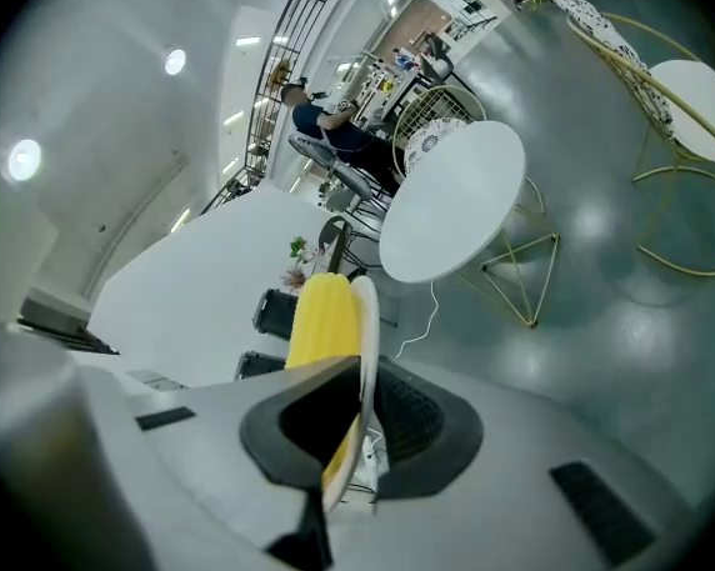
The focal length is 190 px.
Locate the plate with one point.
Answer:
[368,319]

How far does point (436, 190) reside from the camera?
0.455 m

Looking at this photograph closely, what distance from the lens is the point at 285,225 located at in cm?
332.0

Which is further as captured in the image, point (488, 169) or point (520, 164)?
point (488, 169)

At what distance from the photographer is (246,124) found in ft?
13.097

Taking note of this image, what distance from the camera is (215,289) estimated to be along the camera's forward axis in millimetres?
2546

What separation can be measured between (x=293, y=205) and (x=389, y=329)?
3.238 metres

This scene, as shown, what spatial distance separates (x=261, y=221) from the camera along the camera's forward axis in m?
3.166

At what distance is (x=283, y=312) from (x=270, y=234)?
1625 mm

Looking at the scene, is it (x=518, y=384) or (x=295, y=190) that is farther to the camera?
(x=295, y=190)

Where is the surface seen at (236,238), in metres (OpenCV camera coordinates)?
(-2.068, -0.772, 2.888)

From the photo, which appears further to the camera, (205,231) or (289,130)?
(289,130)

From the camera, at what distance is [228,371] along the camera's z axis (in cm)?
231.0

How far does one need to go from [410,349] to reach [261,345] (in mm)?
2237

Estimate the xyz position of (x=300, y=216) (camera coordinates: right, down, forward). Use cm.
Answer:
(-113.8, -134.3, 352.3)

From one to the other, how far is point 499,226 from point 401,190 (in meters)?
0.477

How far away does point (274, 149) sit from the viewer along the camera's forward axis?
420.0 cm

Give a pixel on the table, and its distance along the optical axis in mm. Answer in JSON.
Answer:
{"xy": [455, 201], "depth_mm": 372}

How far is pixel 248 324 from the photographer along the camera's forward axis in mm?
2589
